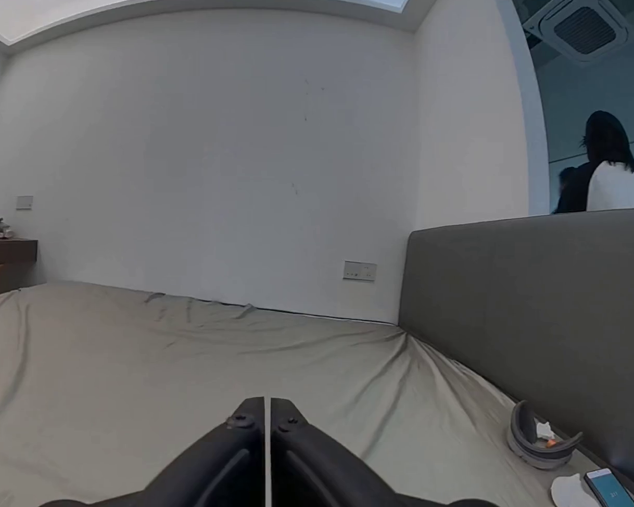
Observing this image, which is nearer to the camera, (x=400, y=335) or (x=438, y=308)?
(x=438, y=308)

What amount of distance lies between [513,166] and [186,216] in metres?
1.469

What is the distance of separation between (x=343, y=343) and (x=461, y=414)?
0.541 m

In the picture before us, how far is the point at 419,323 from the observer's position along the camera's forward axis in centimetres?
129.2

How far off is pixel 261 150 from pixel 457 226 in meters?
1.015

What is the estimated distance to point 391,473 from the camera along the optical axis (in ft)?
1.225

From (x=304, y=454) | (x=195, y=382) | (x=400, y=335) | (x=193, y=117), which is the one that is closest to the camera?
(x=304, y=454)

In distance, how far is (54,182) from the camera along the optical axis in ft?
4.281

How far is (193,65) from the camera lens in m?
1.419

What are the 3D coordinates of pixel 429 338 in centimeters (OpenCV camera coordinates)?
(48.1, 34.7, 116.6)

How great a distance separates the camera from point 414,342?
1174 millimetres

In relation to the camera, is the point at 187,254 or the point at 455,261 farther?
the point at 187,254

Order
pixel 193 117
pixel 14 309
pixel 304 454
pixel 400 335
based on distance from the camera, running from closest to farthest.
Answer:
pixel 304 454, pixel 14 309, pixel 400 335, pixel 193 117

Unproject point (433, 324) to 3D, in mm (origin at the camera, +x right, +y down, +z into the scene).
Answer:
(490, 283, 1150)

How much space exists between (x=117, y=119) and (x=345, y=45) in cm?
143.1

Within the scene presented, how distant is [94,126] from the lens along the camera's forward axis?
1.340 meters

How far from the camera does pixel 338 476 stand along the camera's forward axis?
0.059 meters

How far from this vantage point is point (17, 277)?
48.71 inches

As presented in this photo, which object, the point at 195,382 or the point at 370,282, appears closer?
the point at 195,382

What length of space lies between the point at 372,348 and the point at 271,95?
136.7cm

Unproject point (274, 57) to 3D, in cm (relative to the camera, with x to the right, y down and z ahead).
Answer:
(-20.2, -114.6, 147.6)

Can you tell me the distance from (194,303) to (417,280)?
108.3 centimetres

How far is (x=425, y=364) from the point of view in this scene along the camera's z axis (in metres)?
0.913
